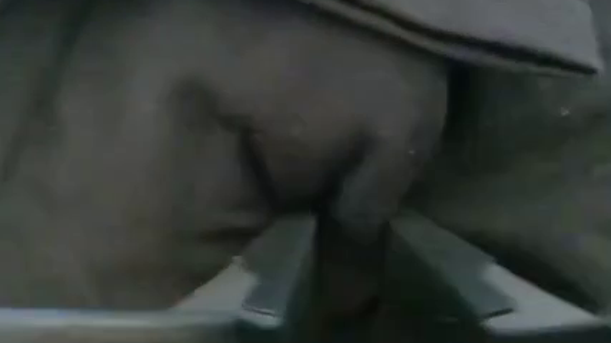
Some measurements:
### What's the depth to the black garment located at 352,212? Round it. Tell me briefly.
The black garment located at 352,212 sits about 9 centimetres away.

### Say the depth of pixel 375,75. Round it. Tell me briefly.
It's 9 centimetres away.

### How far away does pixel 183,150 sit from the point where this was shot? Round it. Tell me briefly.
It's roughly 10 centimetres from the lens.

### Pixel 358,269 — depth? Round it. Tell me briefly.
Around 10 centimetres.

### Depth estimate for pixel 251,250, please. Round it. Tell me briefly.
8 centimetres from the camera.

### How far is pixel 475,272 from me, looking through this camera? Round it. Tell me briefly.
The camera is 7 centimetres from pixel 475,272.

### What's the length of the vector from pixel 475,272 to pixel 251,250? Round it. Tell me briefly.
~4 centimetres

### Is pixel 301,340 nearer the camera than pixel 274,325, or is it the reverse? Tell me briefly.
It's pixel 274,325.

